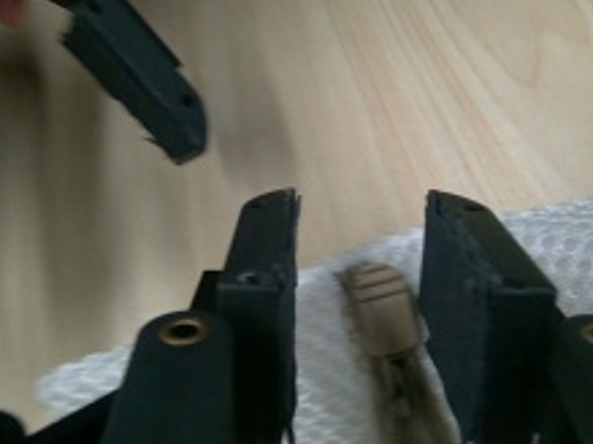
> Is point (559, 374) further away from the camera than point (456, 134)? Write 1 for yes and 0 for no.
0
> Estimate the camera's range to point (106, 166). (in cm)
18.1
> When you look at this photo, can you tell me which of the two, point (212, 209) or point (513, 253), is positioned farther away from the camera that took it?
point (212, 209)
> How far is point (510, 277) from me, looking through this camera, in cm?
7.1
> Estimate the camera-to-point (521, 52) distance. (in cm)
17.6
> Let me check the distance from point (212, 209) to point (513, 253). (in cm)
10.5
